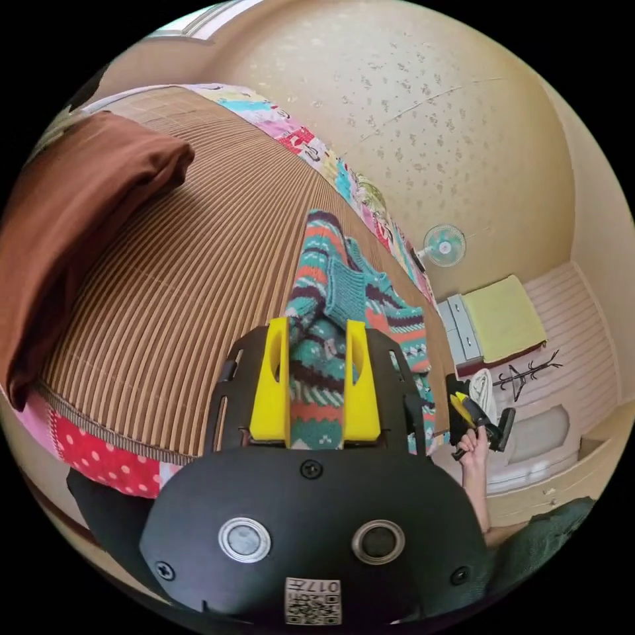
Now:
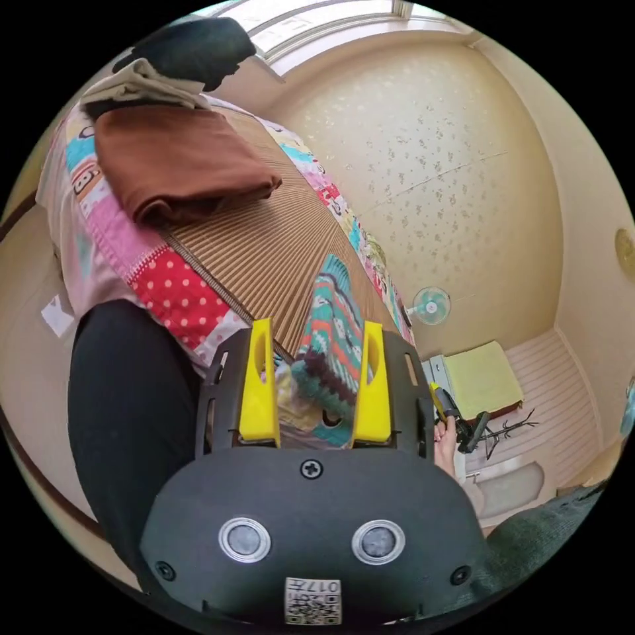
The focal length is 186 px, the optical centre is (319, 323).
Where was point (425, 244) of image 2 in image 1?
[427, 176]
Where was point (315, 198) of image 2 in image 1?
[278, 148]
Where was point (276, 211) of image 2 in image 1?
[205, 196]
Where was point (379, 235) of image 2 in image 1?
[372, 173]
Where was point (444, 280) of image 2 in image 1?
[454, 215]
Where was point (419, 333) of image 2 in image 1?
[434, 275]
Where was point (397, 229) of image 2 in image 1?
[391, 164]
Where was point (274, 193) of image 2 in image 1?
[202, 166]
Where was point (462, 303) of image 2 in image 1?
[475, 238]
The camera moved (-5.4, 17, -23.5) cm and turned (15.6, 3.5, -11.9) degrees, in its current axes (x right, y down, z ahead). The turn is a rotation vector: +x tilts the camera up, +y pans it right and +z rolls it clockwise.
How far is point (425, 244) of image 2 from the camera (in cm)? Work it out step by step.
Same point in image 1: (427, 176)
Lens distortion: too large to triangulate
Estimated depth ≈ 220.0 cm
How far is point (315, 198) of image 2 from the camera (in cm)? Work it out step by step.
Same point in image 1: (278, 148)
Lens distortion: too large to triangulate
Estimated depth ≈ 104.9 cm
